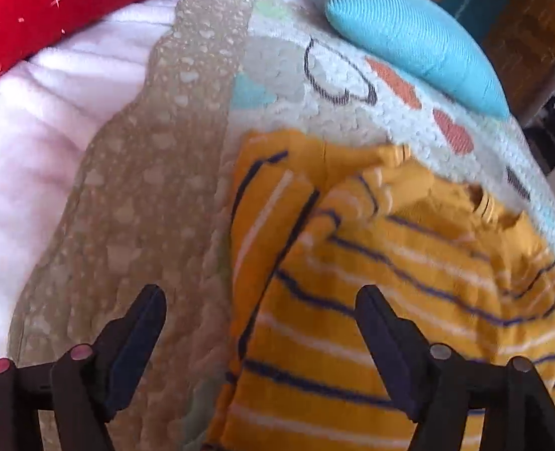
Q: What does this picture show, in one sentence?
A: Two dark gripper fingers are in front of a striped yellow garment lying on a patterned cover, with other fabrics and a light blue cushion behind it.
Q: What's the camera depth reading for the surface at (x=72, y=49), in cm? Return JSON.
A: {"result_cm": 22.9}
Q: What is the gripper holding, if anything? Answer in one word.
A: Nothing
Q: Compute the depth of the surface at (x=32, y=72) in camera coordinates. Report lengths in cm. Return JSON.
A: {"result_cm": 19.2}
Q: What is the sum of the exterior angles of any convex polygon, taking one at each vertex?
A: The exterior angles of any convex polygon add up to 360 degrees.
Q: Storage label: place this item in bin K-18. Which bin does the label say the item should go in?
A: Bin K-18
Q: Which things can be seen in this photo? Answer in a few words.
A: Striped garment, cushion, patterned cover, red fabric, gripper fingers
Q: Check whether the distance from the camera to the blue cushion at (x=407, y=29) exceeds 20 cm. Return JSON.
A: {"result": true}
